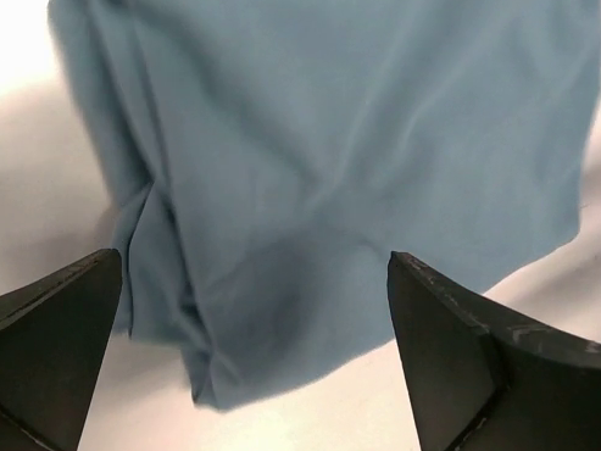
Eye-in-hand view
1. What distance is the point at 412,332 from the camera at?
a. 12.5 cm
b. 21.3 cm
a.
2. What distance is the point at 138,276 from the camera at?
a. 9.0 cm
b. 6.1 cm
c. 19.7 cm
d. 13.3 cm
c.
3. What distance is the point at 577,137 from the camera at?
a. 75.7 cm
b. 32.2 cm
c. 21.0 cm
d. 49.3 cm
b.
